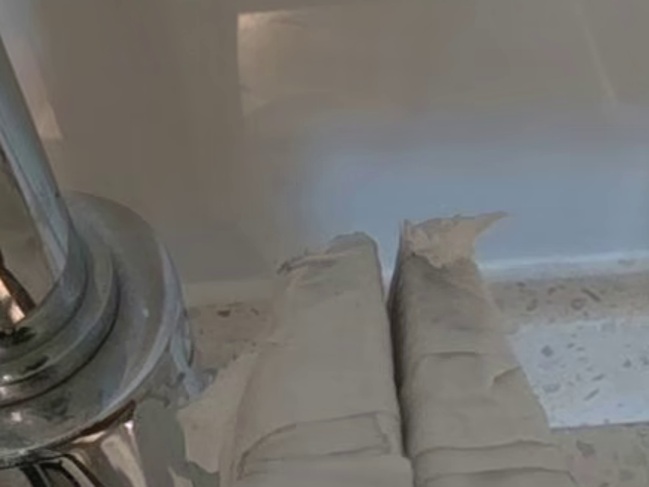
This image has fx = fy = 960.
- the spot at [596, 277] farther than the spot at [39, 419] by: 9 cm
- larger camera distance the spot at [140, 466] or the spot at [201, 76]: the spot at [201, 76]
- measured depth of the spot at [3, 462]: 12 cm
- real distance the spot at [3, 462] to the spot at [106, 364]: 2 cm
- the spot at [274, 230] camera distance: 20 cm
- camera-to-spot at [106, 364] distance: 12 cm
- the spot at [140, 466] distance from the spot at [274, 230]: 8 cm
